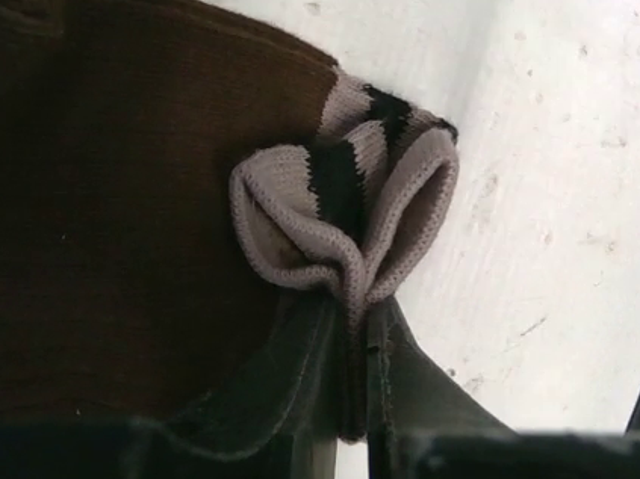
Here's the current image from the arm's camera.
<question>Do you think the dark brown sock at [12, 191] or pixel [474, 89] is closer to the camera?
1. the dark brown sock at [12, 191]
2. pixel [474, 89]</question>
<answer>1.</answer>
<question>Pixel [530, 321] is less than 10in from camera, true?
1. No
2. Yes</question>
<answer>2.</answer>
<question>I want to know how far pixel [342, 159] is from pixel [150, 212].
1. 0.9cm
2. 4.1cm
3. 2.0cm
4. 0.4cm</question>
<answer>2.</answer>
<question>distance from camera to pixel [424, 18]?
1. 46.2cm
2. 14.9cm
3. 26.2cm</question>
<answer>2.</answer>
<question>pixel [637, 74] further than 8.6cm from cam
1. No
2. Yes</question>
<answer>2.</answer>
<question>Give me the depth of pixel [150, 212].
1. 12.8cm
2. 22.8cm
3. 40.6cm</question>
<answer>1.</answer>
